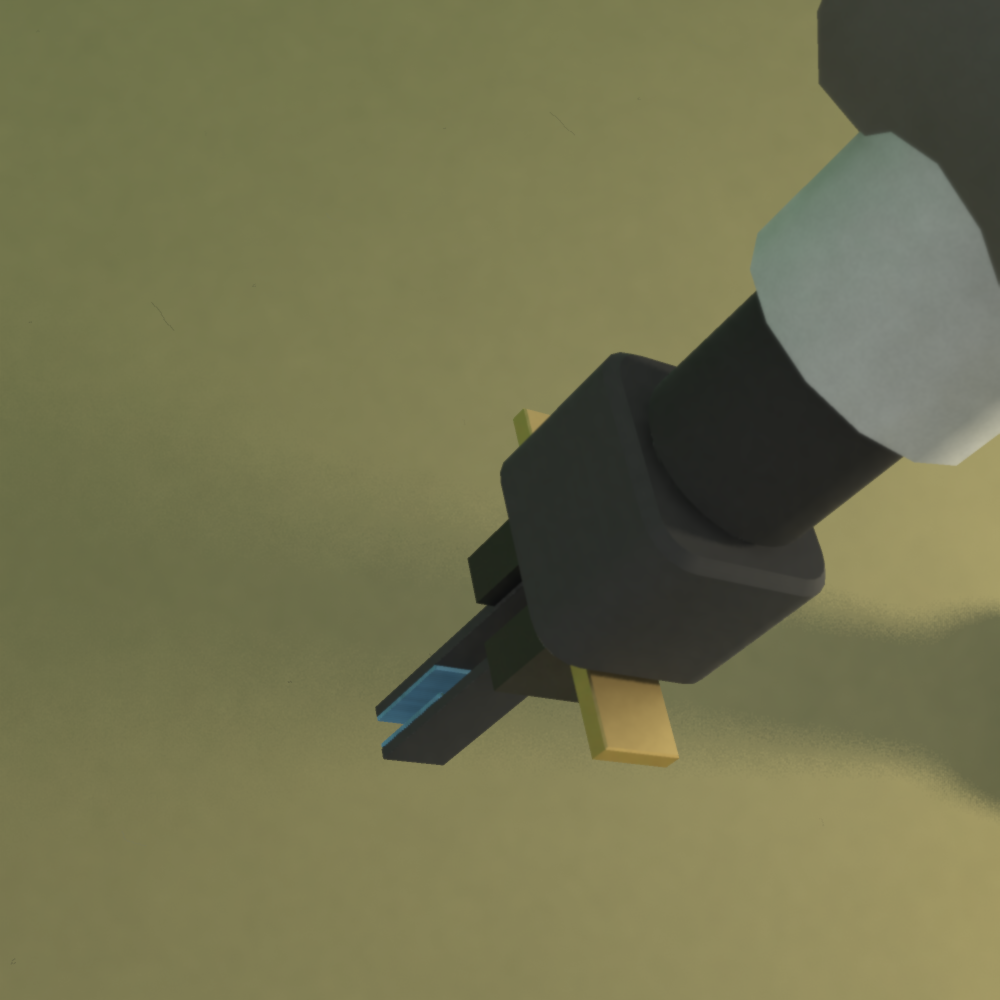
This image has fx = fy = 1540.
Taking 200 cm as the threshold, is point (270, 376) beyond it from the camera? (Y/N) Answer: N.
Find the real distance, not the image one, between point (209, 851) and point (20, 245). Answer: 43.2 cm.
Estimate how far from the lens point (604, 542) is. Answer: 33.2 cm.
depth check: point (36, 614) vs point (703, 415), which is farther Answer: Point (36, 614).
